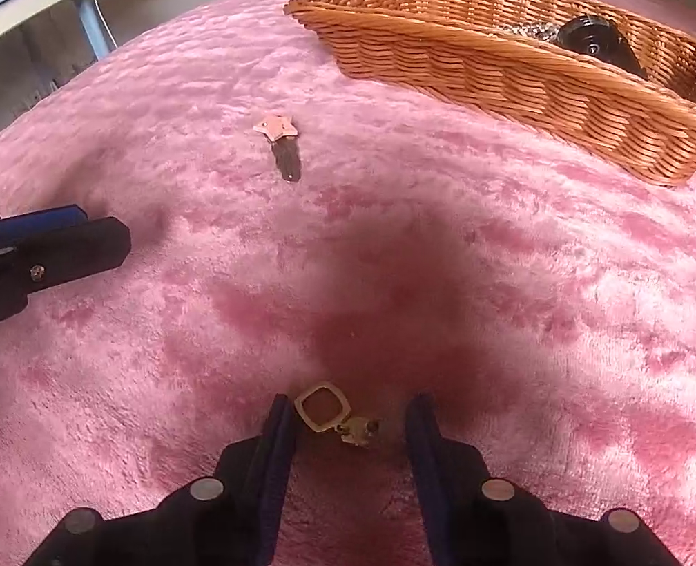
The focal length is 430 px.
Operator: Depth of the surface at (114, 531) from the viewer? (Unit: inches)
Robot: Approximately 2.5 in.
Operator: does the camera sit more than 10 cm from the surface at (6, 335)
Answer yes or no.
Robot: Yes.
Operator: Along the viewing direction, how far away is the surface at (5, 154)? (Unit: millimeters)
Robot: Roughly 292 mm from the viewpoint.
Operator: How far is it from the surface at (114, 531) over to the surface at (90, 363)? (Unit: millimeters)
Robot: About 90 mm.
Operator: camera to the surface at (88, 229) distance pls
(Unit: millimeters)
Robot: Its depth is about 126 mm.
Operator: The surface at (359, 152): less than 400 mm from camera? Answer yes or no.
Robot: Yes.
